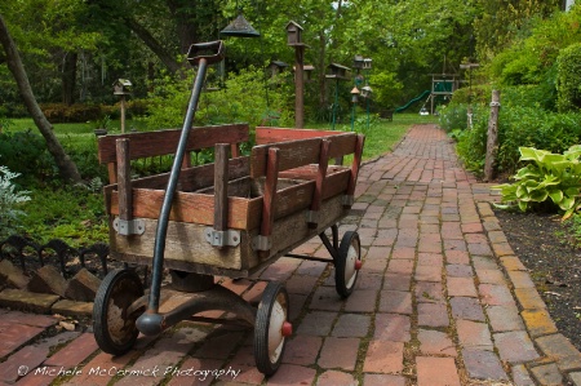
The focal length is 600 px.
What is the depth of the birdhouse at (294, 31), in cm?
818.0
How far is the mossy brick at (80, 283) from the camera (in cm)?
350.0
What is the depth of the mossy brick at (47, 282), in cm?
358.0
